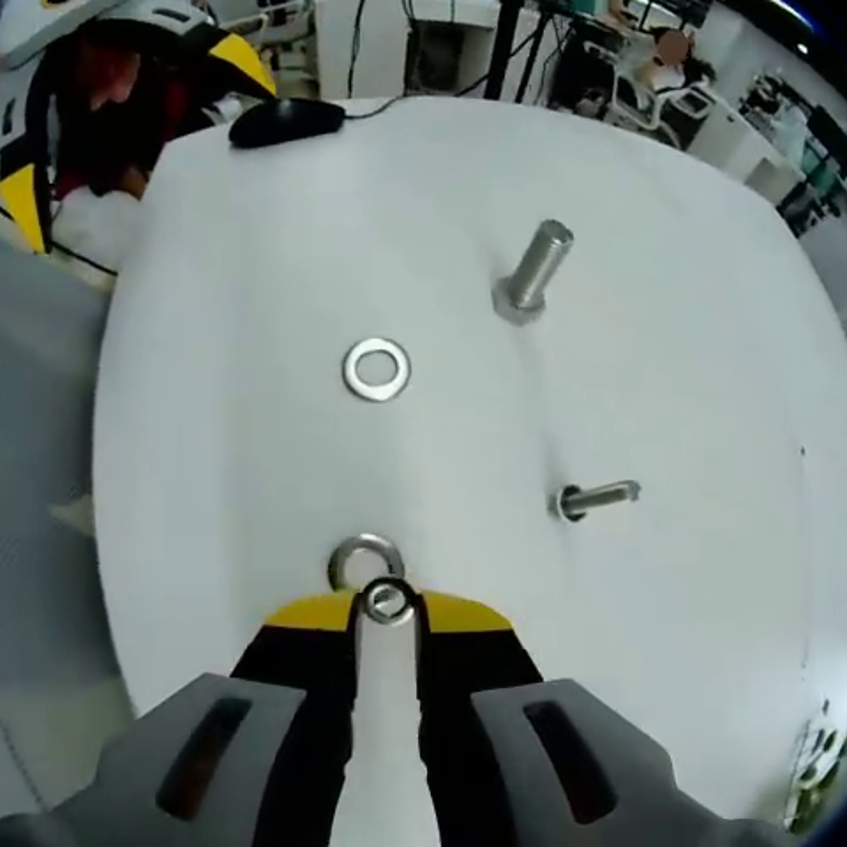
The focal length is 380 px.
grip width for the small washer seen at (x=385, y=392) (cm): 4
